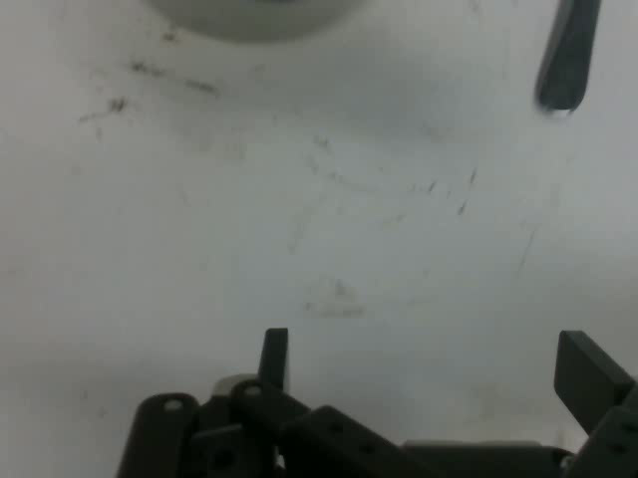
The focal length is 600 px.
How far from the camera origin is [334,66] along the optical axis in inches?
11.55

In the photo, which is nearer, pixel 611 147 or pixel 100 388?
pixel 611 147

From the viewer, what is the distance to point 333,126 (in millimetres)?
298

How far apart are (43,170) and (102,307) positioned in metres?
0.08

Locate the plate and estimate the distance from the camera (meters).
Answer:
(250, 18), 0.292 meters

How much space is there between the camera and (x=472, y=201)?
0.30m

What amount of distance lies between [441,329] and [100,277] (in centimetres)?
17.9

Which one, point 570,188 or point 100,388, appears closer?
point 570,188

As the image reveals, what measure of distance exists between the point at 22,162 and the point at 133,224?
6.3 cm

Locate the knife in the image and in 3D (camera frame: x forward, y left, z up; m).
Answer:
(567,60), at (0.284, -0.116, 0.083)

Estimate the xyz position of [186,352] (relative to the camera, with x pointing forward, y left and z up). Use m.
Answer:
(0.322, 0.071, -0.061)

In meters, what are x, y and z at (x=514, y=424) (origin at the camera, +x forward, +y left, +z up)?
(0.318, -0.102, -0.098)

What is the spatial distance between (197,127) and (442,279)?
145 millimetres

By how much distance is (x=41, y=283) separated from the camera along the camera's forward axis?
0.32 m

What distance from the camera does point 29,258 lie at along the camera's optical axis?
0.32 meters

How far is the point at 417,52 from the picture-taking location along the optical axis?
290 millimetres

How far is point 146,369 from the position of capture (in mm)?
325

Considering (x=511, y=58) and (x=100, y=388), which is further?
(x=100, y=388)

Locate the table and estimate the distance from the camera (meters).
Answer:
(329, 199), 0.304 meters

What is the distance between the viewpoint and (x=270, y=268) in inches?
12.25
